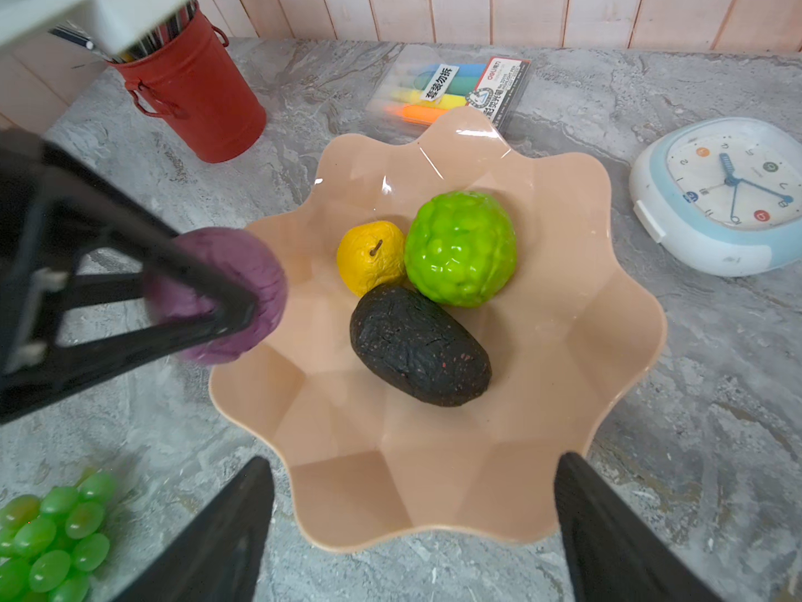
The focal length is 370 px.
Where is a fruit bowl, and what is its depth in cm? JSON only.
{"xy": [565, 283], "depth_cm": 22.7}
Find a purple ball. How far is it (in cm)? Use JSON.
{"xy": [225, 259], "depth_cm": 15.3}
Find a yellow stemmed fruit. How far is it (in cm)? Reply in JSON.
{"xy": [369, 257], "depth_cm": 24.1}
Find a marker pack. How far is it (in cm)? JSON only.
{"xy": [456, 91], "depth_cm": 35.1}
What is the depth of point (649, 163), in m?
0.251
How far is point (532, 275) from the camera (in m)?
0.246
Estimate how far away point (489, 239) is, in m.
0.207
